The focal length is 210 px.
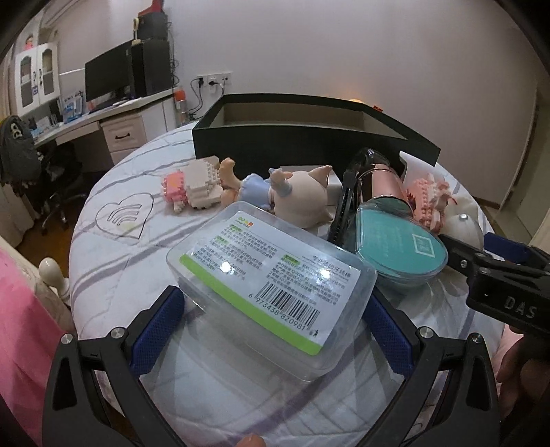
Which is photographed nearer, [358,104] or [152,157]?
[152,157]

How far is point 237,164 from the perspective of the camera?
19.3 cm

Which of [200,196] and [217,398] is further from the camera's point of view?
[200,196]

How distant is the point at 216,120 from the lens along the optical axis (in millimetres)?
272

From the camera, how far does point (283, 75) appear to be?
1.128m

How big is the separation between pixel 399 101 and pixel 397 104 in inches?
1.18

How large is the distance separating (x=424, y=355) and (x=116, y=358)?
0.108 meters

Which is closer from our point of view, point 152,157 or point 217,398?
point 217,398

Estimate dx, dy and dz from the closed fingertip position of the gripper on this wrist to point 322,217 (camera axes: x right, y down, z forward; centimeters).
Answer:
(3.8, -4.1, 1.7)

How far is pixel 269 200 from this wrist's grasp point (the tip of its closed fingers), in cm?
5.7

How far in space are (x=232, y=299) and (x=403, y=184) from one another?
17.4cm

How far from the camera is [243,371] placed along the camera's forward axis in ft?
0.263

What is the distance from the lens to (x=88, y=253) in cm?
12.4

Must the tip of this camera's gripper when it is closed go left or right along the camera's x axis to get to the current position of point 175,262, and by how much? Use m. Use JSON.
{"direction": "left", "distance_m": 0.043}

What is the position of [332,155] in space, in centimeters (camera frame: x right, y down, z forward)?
(6.0, -6.9, 19.1)

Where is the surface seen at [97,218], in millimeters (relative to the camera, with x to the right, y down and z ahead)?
(-165, -7, 153)

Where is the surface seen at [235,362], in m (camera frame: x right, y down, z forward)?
(-0.016, 0.063, 0.083)

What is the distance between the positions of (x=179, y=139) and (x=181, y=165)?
0.101 m

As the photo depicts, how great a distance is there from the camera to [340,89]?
3.801 ft

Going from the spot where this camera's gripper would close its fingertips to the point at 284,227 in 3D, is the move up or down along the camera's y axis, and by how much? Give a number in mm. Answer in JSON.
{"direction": "up", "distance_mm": 34}

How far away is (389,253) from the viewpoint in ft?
0.336

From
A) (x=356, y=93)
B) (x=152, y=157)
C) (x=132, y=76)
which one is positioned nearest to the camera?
(x=152, y=157)

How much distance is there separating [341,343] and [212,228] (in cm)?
7.8

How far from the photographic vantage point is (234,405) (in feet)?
0.221

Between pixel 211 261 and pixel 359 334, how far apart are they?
83 mm

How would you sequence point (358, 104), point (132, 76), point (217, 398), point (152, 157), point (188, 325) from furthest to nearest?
point (132, 76) > point (358, 104) > point (152, 157) > point (188, 325) > point (217, 398)

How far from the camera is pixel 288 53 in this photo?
1015 mm
